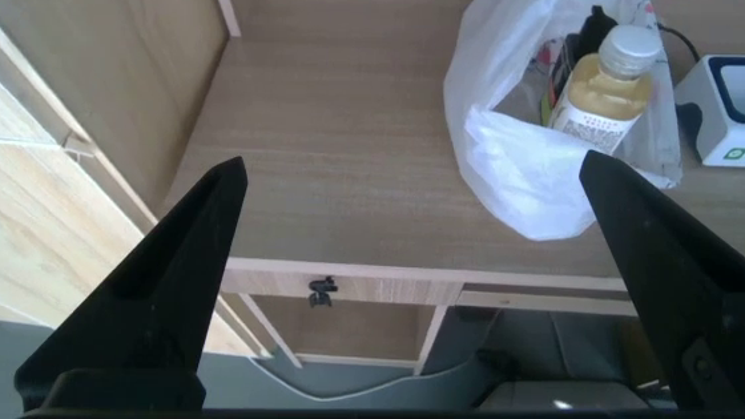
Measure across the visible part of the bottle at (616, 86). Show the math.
True size ~ 6.1 cm
Edges: (575, 66), (647, 102)
Size in pixels = sqrt((647 - 575)**2 + (102 - 66)**2) = 80 px
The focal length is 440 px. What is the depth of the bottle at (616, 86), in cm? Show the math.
Distance = focal length * true size / size in pixels = 440 * 6.1 / 80 = 33.5 cm
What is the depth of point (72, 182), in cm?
40.3
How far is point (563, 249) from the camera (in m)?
0.420
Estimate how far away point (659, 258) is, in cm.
9.6
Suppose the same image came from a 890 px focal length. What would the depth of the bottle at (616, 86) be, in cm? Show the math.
Distance = focal length * true size / size in pixels = 890 * 6.1 / 80 = 67.9 cm
